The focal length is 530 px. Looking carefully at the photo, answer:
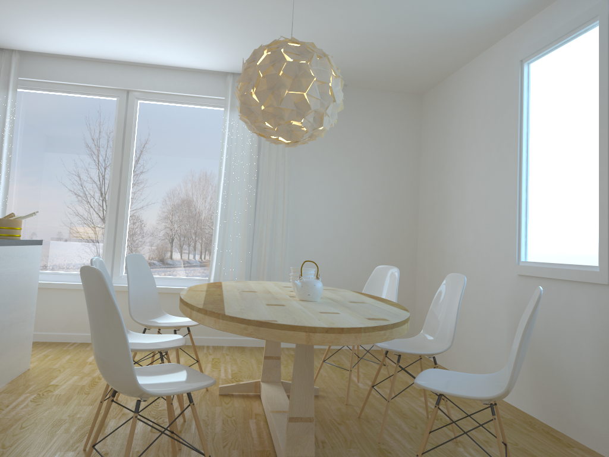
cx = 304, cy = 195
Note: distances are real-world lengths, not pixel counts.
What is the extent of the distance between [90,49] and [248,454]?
12.7ft

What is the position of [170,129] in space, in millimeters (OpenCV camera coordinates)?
(-1351, -666, 5326)

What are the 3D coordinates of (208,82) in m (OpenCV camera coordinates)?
(-0.97, -1.14, 5.34)

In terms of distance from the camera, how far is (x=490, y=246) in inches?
160

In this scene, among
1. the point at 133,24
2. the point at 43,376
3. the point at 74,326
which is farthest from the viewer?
the point at 74,326

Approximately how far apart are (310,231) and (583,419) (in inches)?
118

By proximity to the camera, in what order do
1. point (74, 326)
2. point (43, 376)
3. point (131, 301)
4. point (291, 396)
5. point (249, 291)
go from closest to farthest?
point (291, 396), point (249, 291), point (131, 301), point (43, 376), point (74, 326)

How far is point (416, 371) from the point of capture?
449 cm

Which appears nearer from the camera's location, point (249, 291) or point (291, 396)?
point (291, 396)

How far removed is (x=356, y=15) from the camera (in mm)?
3839

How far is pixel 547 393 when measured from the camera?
3.27 metres

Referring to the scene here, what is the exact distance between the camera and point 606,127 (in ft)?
9.37

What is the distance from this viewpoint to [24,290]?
3.67m

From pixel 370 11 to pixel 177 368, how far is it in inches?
108

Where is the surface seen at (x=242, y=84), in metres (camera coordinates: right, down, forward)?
(-0.35, -0.62, 2.97)

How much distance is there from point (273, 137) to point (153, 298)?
1485 millimetres

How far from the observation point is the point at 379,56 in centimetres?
462

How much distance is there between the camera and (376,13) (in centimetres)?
380

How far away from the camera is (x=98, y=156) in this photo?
5190mm

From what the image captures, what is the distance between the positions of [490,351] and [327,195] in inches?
87.1

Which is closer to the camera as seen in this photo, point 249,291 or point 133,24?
point 249,291

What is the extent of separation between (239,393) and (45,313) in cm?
243

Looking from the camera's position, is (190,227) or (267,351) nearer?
(267,351)
